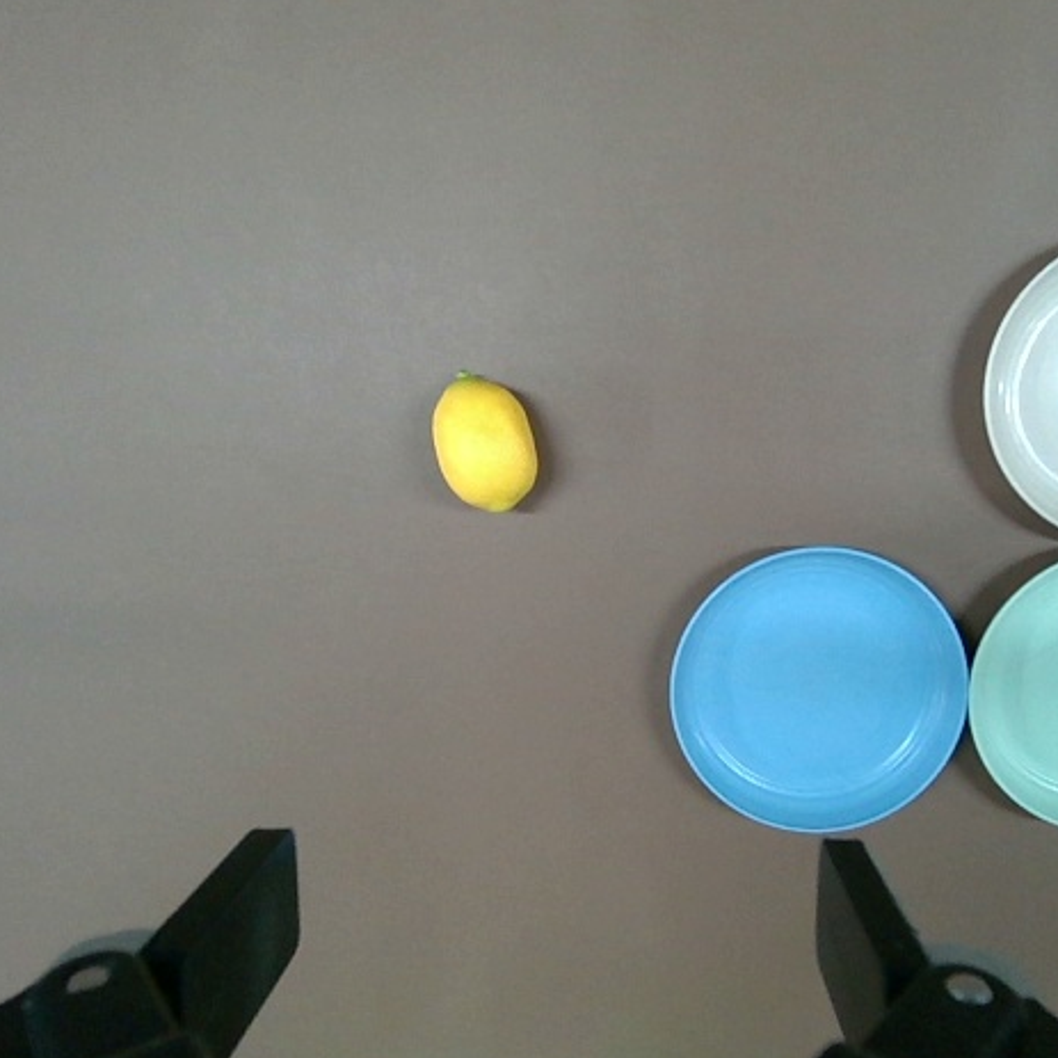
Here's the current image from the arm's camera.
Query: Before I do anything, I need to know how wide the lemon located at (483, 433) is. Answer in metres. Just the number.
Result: 0.060
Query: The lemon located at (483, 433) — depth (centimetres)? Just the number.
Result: 54.8
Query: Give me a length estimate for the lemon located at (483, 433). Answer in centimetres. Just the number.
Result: 8.9
